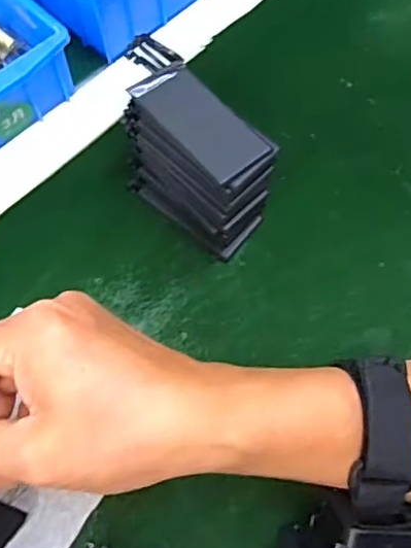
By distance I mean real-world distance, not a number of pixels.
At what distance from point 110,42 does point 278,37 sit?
0.12 m

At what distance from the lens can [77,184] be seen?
1.255ft

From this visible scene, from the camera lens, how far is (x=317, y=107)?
15.50 inches

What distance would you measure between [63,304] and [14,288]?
4.76 inches

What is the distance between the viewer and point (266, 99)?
39.8 centimetres

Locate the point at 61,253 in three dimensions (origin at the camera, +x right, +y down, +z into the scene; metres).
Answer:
(-0.086, -0.015, 0.364)

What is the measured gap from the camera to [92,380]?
228mm

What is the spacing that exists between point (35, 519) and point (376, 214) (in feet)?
0.81

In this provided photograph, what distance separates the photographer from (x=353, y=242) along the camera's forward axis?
36.0 cm

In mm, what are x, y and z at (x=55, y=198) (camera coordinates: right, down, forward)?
(-95, -50, 379)

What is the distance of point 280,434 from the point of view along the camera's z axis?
0.802 feet

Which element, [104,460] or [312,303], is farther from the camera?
[312,303]

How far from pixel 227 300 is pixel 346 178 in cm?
11.1

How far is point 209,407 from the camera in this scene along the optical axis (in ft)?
0.79

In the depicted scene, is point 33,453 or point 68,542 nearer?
point 33,453

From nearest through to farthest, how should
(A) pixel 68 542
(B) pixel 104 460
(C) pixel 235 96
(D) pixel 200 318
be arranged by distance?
(B) pixel 104 460 → (A) pixel 68 542 → (D) pixel 200 318 → (C) pixel 235 96

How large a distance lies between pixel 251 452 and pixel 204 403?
26 millimetres

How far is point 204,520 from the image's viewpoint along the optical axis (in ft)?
1.03

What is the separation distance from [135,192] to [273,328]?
12.1 centimetres

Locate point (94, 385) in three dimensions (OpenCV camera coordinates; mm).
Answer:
(-40, 38, 228)

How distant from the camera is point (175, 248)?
365 millimetres

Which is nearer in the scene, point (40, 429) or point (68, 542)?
point (40, 429)

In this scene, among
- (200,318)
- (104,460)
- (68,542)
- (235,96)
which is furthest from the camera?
(235,96)
